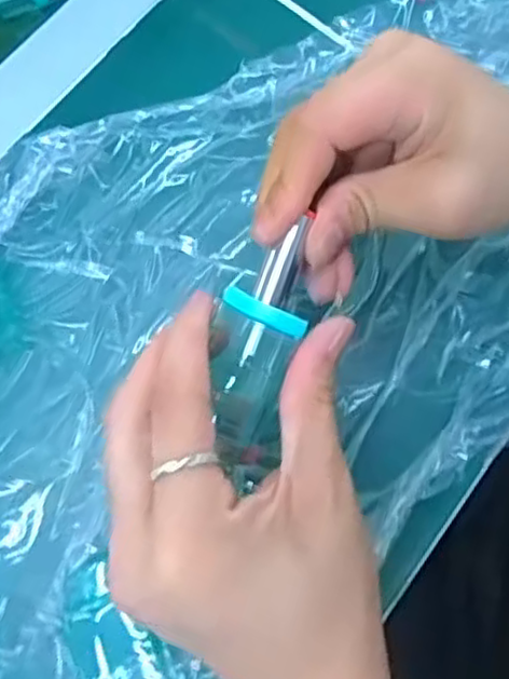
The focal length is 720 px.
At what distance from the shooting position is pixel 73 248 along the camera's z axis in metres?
0.365

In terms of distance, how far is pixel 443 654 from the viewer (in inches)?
20.20

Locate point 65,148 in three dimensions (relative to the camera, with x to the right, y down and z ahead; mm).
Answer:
(-101, -103, 375)

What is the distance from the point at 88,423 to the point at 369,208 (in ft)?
0.567

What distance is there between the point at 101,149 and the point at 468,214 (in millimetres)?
202

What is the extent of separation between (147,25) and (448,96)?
0.758 ft

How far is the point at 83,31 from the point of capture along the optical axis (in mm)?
396

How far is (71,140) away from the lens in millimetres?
374

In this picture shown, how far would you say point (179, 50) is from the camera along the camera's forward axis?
1.304 feet

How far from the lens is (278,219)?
0.253 meters

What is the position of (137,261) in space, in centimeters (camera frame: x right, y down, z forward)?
(-5.6, -4.0, 35.1)

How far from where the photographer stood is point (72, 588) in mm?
357

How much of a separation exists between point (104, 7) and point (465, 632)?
1.462ft

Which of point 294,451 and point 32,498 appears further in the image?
point 32,498

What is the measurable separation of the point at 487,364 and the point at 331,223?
13.8 cm

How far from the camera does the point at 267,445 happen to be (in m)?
0.291

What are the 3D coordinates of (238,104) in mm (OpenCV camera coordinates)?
(-8, -119, 349)

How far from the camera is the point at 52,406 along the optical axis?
0.360 m

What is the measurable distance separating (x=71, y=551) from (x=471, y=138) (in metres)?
0.254

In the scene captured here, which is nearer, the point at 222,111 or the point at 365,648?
the point at 365,648

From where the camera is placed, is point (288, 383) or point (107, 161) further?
point (107, 161)
